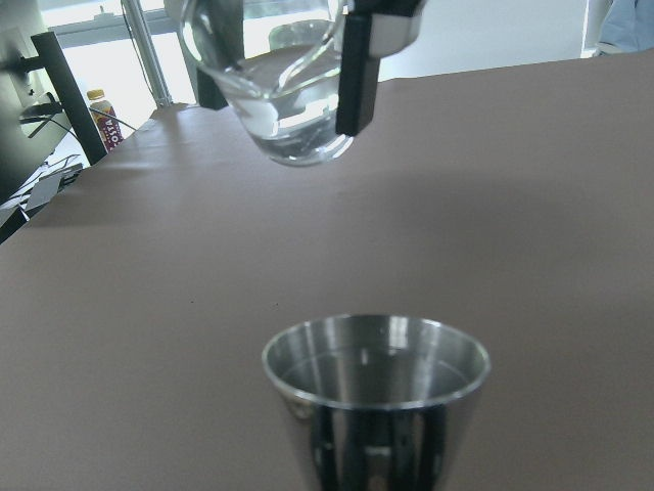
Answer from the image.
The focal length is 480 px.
Along the optical axis, the spot at (185, 103) lies beyond the spot at (114, 369) by 763 mm.
